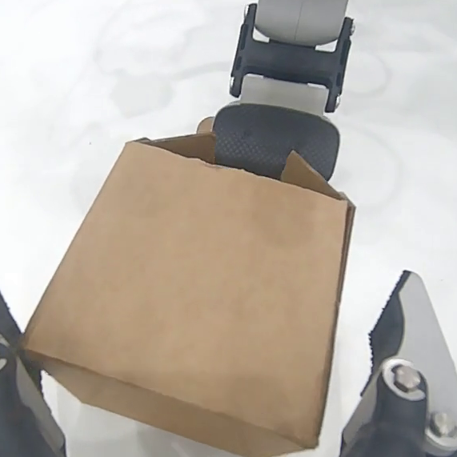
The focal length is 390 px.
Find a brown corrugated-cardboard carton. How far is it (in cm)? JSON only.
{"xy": [188, 307], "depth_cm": 10.2}
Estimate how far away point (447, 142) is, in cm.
26.8
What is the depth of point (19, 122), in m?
0.25
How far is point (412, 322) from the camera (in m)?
0.10
